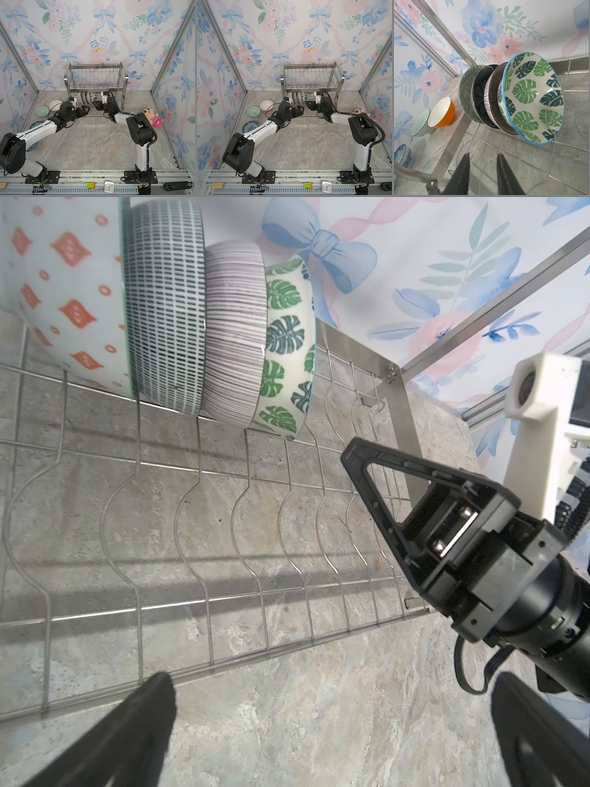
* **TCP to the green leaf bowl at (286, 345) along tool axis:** 6.5 in.
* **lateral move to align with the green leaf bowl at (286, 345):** 1.2 in left.
